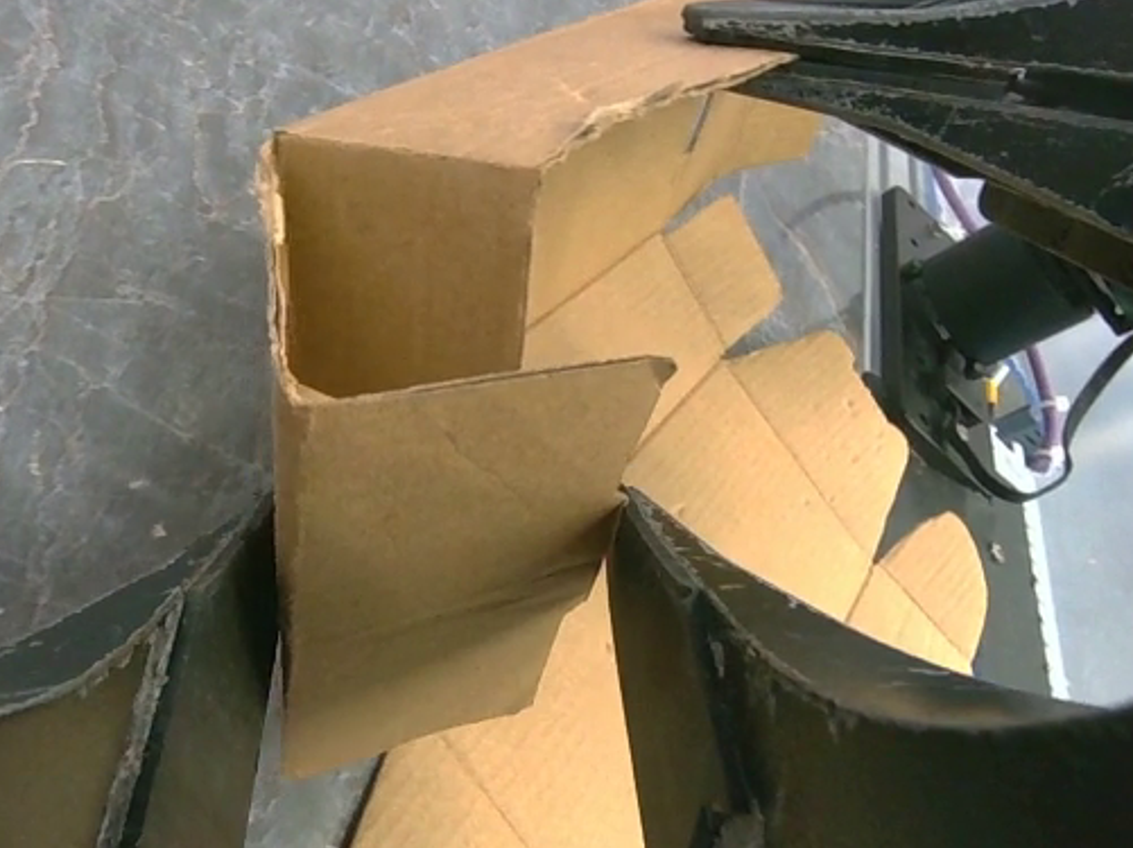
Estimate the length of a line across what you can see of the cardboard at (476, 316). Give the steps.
Actual size ≈ 15.1 cm
Edges: (303, 773), (590, 19)
Apparent size = sqrt((590 - 303)^2 + (773 - 19)^2) = 807 px
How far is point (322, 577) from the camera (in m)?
0.118
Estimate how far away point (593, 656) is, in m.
0.230
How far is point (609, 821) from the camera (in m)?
0.211
